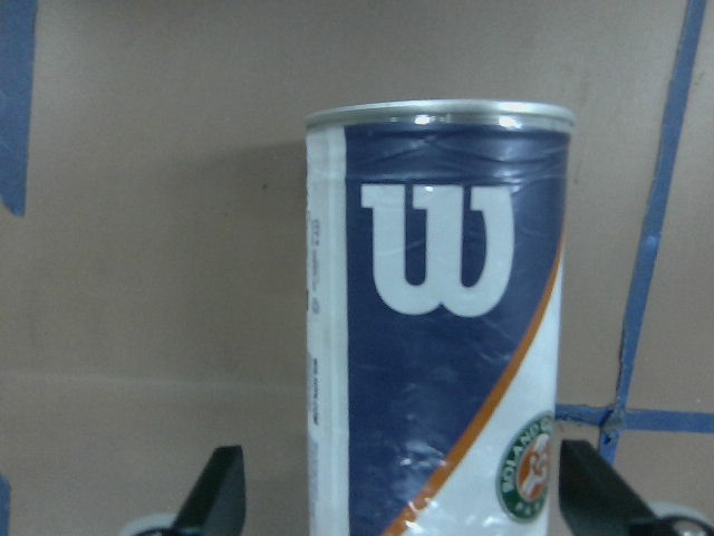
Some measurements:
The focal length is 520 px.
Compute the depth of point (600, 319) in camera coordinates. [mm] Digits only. 218
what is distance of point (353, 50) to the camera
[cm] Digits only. 18
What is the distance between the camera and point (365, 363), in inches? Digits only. 5
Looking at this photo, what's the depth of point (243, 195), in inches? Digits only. 7
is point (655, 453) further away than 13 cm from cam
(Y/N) Y
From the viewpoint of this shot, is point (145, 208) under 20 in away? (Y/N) Y
